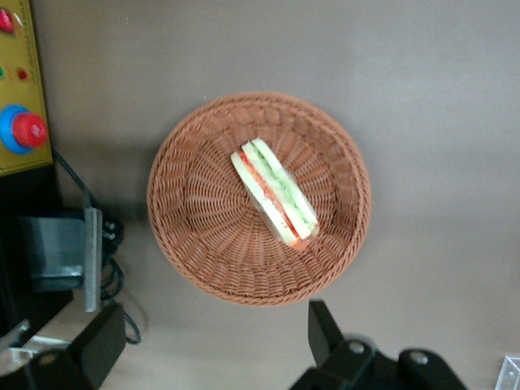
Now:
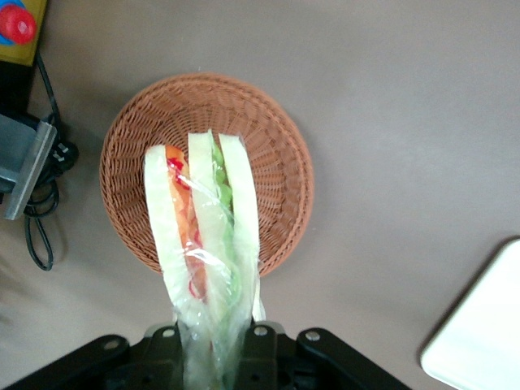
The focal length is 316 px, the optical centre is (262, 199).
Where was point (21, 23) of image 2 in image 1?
[34, 127]
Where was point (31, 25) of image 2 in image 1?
[42, 125]
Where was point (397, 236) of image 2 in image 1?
[459, 176]
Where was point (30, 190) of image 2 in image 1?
[99, 276]
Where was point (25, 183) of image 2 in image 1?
[92, 271]
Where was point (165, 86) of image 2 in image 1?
[185, 127]
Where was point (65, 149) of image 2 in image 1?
[111, 226]
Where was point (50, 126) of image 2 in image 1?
[95, 209]
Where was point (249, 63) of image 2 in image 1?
[251, 72]
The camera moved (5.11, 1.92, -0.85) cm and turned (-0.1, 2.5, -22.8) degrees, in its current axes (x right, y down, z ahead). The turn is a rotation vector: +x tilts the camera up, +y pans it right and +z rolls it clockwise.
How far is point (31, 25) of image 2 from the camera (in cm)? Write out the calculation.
Match in image 1: (42, 125)
Lens distortion: small
Without the rotation = (42, 125) rotated by (0.1, -2.5, 22.8) degrees = (69, 38)
Parallax in x = 69 - 31 = 38 px
Pixels from centre = 69 - 262 = -193 px
Depth = (focal length × move right - pixels from centre × move ahead) / parallax = (316 × 5.11 - (-193) × (-0.85)) / 38 = (1614.76 - 164.05) / 38 = 1450.71 / 38 = 38.2 cm
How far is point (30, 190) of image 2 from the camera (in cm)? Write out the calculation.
Match in image 1: (99, 276)
Lens distortion: small
Without the rotation = (99, 276) rotated by (0.1, -2.5, 22.8) degrees = (64, 204)
Parallax in x = 64 - 30 = 34 px
Pixels from centre = 64 - 262 = -198 px
Depth = (focal length × move right - pixels from centre × move ahead) / parallax = (316 × 5.11 - (-198) × (-0.85)) / 34 = (1614.76 - 168.3) / 34 = 1446.46 / 34 = 42.5 cm
